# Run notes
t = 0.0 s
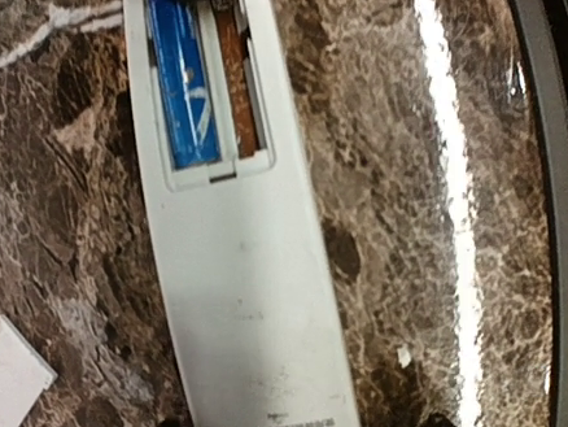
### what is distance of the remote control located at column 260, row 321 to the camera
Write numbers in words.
Nine centimetres.

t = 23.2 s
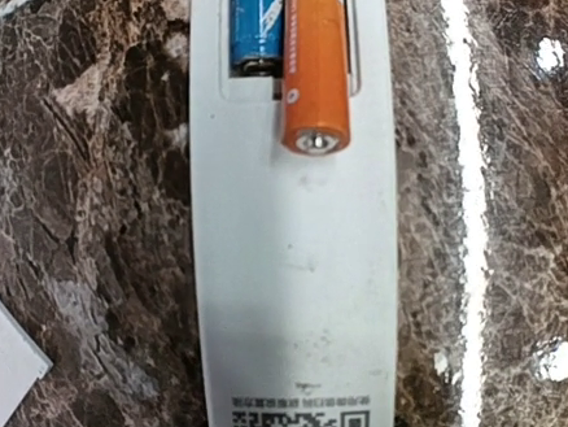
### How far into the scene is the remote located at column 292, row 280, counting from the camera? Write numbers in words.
Seven centimetres.

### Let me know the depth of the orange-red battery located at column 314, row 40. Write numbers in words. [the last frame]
Seven centimetres.

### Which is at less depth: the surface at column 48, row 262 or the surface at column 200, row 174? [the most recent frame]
The surface at column 200, row 174.

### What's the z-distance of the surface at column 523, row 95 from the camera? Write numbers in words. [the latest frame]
Nine centimetres.

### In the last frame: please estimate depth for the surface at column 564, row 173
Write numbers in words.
Nine centimetres.

